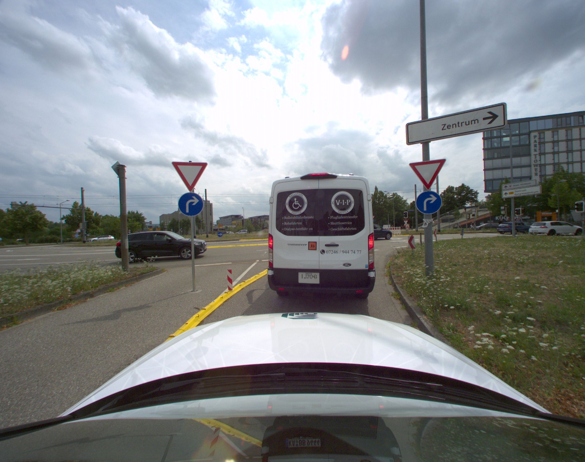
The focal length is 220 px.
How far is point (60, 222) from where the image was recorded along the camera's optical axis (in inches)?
2037

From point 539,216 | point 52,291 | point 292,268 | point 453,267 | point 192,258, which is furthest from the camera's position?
point 539,216

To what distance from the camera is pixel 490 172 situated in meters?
60.8

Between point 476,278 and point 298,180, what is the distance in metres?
4.54

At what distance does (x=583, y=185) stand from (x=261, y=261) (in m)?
67.2

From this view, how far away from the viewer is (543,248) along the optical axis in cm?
1067

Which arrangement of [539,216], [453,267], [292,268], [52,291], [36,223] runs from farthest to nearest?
[539,216]
[36,223]
[453,267]
[52,291]
[292,268]

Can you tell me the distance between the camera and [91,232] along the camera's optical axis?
6947cm

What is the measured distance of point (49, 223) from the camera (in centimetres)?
5051

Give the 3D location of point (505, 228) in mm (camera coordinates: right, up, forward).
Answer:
(24047, 97, 25182)

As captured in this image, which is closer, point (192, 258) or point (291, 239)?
point (291, 239)

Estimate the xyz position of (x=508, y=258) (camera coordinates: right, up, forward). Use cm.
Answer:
(785, -104, 812)

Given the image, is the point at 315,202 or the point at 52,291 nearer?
the point at 315,202

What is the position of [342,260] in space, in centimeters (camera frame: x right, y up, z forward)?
(82, -54, 388)

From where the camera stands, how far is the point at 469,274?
574 cm

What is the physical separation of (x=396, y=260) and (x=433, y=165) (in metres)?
3.85

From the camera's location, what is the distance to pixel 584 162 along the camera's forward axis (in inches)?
2219

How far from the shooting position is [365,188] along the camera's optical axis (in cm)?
397

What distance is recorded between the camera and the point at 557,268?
20.2 feet

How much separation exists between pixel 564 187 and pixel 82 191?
7812cm

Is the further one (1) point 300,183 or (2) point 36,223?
(2) point 36,223

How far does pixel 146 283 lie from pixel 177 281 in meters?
1.04

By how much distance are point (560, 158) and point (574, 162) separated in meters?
3.13
